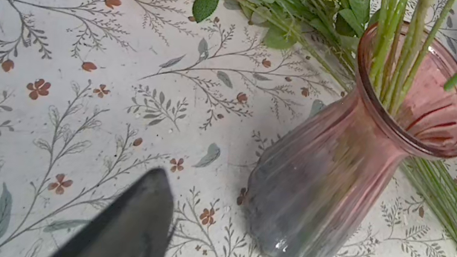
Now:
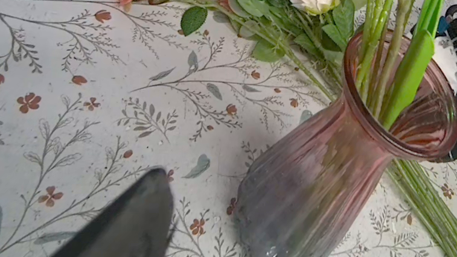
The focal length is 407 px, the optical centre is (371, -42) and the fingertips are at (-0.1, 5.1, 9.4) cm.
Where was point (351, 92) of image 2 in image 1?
[364, 87]
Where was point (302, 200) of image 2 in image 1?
[314, 193]
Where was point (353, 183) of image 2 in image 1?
[365, 177]
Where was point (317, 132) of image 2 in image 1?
[329, 125]
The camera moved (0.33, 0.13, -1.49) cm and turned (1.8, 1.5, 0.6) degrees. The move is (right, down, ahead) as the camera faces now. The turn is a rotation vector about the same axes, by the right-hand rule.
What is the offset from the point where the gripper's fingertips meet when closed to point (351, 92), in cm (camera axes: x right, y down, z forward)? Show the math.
In image 1: (364, 87)
Lens distortion: small
Without the rotation = (364, 87) rotated by (-1.8, -1.5, -0.6) degrees = (355, 101)
Shift in y = 101 - 92 = 9 px, too small to triangulate
Depth by eye ≈ 25.7 cm
Right of the camera ≈ -1.3 cm
Down from the camera ≈ 7.9 cm
From the fingertips = (right, down, depth) - fingertips = (-1.3, 7.9, 25.7) - (-0.1, 5.1, 9.4) = (-1.2, 2.8, 16.3) cm
If I closed now, would that point be between the fingertips? no
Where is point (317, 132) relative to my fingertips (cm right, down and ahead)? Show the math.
In image 1: (329, 125)
Lens distortion: small
Without the rotation = (329, 125) rotated by (-1.8, -1.5, -0.6) degrees = (319, 141)
Shift in y = 141 - 132 = 9 px, too small to triangulate
Depth by eye ≈ 30.8 cm
Right of the camera ≈ -4.1 cm
Down from the camera ≈ 12.3 cm
From the fingertips = (right, down, depth) - fingertips = (-4.1, 12.3, 30.8) - (-0.1, 5.1, 9.4) = (-4.0, 7.2, 21.4) cm
If I closed now, would that point be between the fingertips? no
